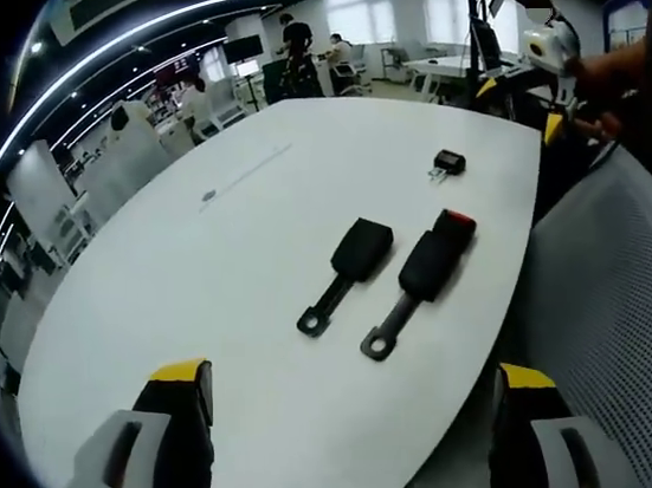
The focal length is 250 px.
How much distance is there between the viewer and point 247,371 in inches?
9.55

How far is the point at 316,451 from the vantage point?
0.171 m

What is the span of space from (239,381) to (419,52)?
4473 mm

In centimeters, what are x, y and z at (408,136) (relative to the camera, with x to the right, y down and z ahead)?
(18.6, -24.9, 51.7)

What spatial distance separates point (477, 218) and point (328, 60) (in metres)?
3.981

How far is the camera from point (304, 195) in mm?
436

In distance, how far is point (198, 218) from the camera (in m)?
0.488

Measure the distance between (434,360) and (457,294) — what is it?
0.262 feet

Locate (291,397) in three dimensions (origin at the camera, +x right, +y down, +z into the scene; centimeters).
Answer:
(-3.7, 15.1, 21.4)

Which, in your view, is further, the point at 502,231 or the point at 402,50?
the point at 402,50

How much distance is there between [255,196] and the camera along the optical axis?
47.8cm

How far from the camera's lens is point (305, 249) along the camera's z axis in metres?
0.345

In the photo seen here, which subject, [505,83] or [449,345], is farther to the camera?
[505,83]

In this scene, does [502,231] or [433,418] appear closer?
[433,418]

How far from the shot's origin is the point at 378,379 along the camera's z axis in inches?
8.19

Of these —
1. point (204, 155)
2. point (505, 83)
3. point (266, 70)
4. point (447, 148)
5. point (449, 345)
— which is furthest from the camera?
point (266, 70)

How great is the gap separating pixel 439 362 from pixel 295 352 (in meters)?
0.147

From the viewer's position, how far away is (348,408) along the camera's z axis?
0.196 m

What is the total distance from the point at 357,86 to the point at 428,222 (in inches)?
150.91

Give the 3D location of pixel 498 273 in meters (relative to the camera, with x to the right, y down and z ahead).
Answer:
(0.202, 0.035, 0.243)

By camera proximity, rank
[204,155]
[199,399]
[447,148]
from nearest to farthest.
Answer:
[199,399], [447,148], [204,155]

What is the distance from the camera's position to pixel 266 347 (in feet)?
0.848

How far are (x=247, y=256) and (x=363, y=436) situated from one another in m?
0.286
